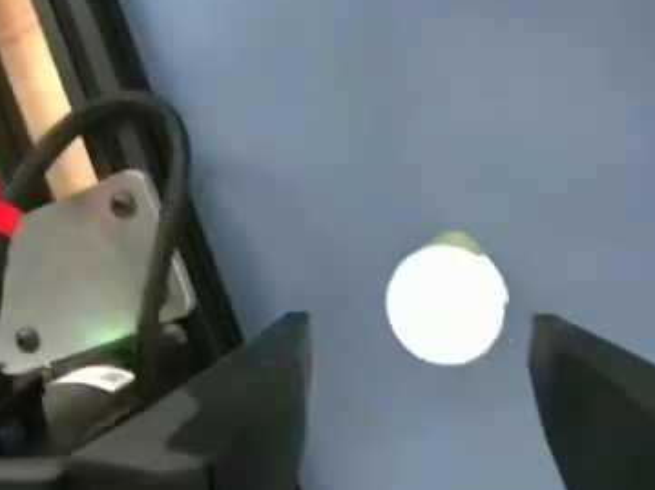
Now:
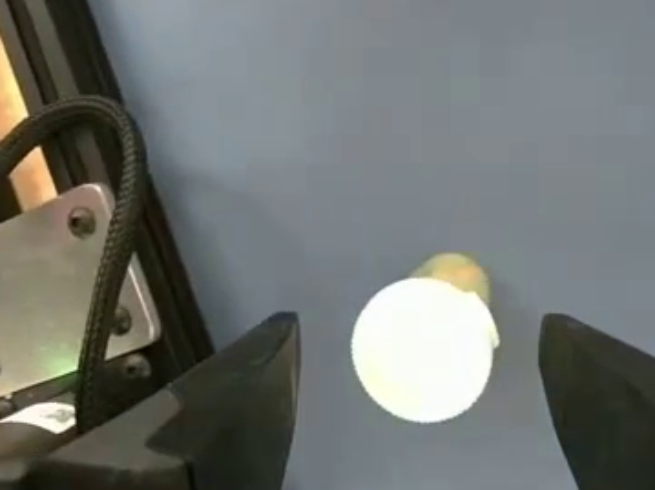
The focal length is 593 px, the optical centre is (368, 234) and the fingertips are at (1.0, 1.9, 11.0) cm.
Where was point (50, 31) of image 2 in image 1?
[92, 31]
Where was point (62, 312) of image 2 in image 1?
[103, 288]
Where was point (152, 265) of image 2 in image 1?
[186, 244]
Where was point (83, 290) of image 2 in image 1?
[125, 267]
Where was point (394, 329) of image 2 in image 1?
[420, 291]
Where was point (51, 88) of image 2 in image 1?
[92, 82]
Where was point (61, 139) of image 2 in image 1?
[100, 129]
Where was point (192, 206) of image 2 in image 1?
[217, 191]
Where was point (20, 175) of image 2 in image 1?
[60, 161]
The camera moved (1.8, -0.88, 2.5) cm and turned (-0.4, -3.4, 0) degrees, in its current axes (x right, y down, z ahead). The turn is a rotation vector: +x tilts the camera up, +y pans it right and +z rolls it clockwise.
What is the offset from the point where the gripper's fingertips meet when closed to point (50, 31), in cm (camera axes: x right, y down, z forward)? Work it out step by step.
In image 1: (92, 31)
Lens distortion: small
With the camera's turn undone = (92, 31) rotated by (0.4, 3.4, 0) degrees = (133, 32)
Parallax in x = 133 - 50 = 83 px
Pixels from centre = 133 - 368 = -235 px
Depth = (focal length * move right - pixels from centre * move ahead) / parallax = (593 * 1.8 - (-235) * 2.5) / 83 = (1067.4 - (-587.5)) / 83 = 1654.9 / 83 = 19.9 cm
Right of the camera ~ -10.8 cm
Down from the camera ~ -6.9 cm
From the fingertips = (right, down, depth) - fingertips = (-10.8, -6.9, 19.9) - (1.0, 1.9, 11.0) = (-11.8, -8.8, 8.9) cm
Between the fingers? no
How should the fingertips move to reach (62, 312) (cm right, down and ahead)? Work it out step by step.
In image 1: (103, 288)
Lens distortion: small
With the camera's turn undone = (103, 288) rotated by (0.4, 3.4, 0) degrees = (144, 283)
Parallax in x = 144 - 62 = 82 px
Pixels from centre = 144 - 368 = -224 px
Depth = (focal length * move right - pixels from centre * move ahead) / parallax = (593 * 1.8 - (-224) * 2.5) / 82 = (1067.4 - (-560)) / 82 = 1627.4 / 82 = 19.8 cm
Right of the camera = (x - centre x) * depth / focal length = (62 - 368) * 19.8 / 593 = -10.2 cm
Down from the camera = (y - centre y) * depth / focal length = (312 - 234) * 19.8 / 593 = 2.6 cm
From the fingertips = (right, down, depth) - fingertips = (-10.2, 2.6, 19.8) - (1.0, 1.9, 11.0) = (-11.2, 0.7, 8.8) cm
Between the fingers? no
